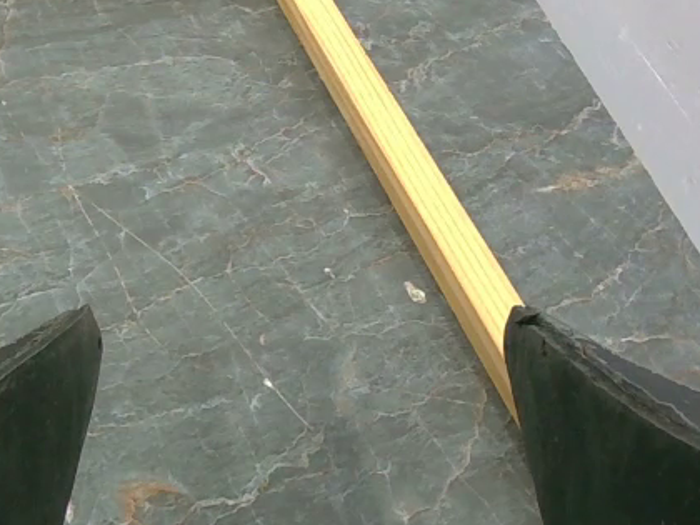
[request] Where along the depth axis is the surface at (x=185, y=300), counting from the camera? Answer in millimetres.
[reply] Approximately 250 millimetres
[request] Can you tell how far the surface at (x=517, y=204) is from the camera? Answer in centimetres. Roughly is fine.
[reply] Approximately 33 centimetres
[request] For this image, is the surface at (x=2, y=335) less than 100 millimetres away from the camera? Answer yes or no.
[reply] No
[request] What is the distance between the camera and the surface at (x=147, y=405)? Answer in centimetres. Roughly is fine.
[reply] Approximately 22 centimetres
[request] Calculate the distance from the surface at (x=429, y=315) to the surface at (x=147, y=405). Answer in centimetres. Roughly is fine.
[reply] Approximately 11 centimetres
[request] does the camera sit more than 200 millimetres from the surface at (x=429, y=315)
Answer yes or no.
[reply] Yes
